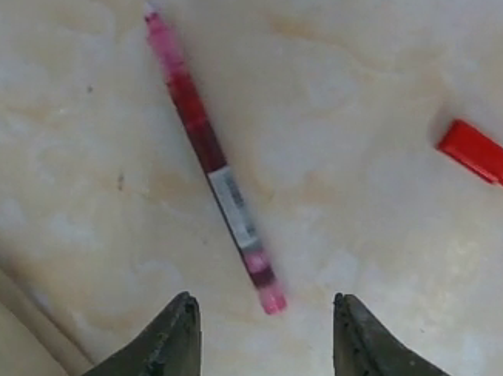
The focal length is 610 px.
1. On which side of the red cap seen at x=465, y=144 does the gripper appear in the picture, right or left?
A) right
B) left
B)
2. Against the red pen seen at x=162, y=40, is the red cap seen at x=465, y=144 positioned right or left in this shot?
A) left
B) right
B)
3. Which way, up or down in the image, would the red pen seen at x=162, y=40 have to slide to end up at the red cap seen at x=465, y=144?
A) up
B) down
B)
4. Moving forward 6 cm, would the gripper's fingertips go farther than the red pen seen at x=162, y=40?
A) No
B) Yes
A)
